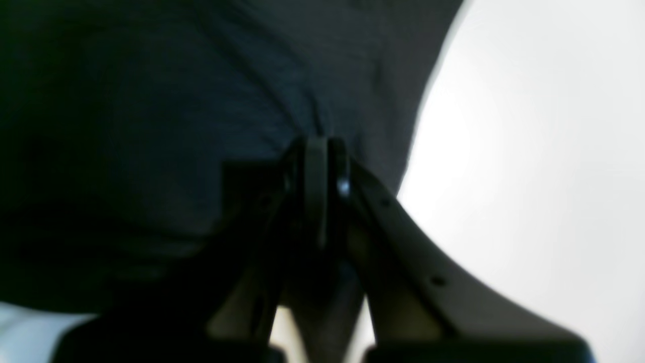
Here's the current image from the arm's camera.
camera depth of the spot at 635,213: 23.5 cm
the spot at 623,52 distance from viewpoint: 19.0 cm
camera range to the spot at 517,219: 20.5 cm
